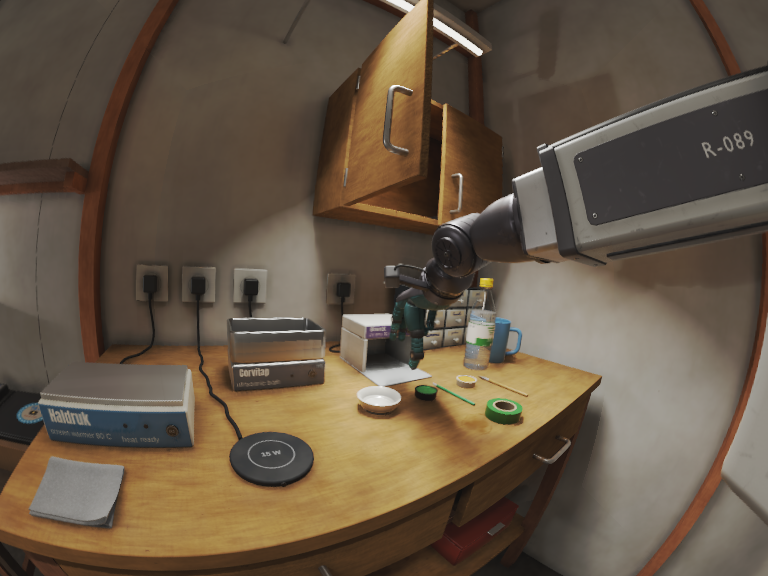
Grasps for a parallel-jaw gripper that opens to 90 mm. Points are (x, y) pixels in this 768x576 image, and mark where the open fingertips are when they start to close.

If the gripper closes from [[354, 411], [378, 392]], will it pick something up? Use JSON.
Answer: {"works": true}

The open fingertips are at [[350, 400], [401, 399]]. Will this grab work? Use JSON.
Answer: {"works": true}

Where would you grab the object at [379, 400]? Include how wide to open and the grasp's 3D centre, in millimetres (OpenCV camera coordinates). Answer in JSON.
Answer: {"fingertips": [[351, 403], [405, 408]], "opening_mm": 88, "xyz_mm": [-9, 189, 443]}

